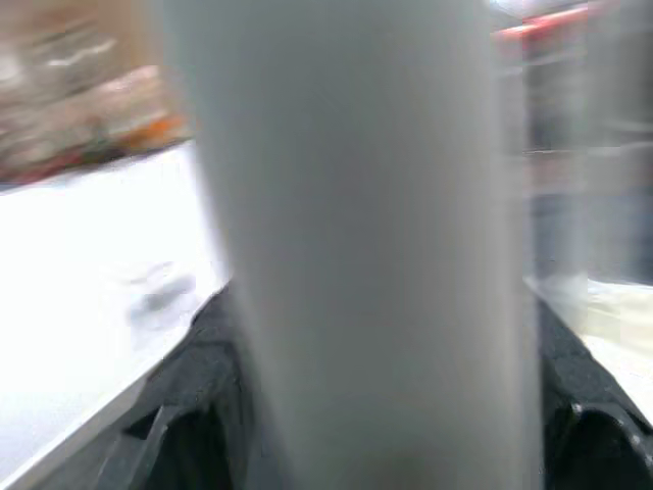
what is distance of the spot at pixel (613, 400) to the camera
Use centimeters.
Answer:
5.9 centimeters.
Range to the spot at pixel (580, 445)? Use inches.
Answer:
2.5 inches.
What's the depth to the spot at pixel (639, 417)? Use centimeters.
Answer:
5.7 centimeters.
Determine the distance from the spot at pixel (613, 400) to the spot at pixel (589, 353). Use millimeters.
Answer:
9 millimeters.
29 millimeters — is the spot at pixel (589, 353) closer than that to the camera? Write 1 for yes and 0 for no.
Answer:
0
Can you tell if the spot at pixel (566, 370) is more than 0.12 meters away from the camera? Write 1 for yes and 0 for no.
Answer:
0
